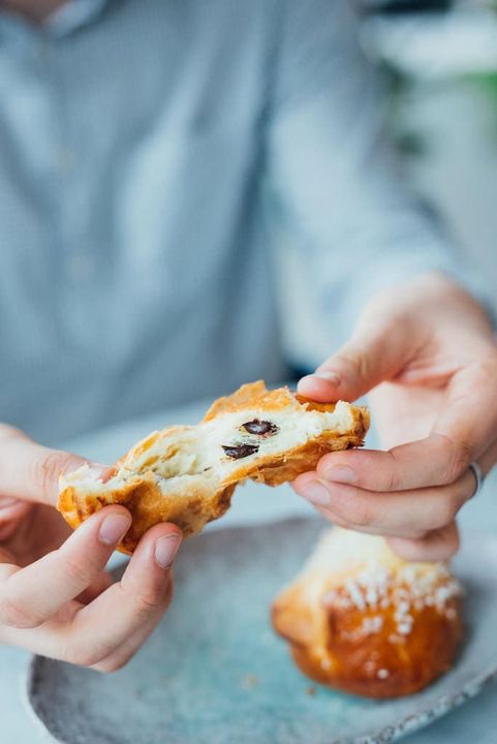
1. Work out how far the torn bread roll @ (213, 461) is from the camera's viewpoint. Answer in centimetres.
50.4
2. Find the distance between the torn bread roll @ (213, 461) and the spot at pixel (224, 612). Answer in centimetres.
13.0
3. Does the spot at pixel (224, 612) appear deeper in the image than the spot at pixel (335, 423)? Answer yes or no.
Yes
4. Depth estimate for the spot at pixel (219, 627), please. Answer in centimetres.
60.0
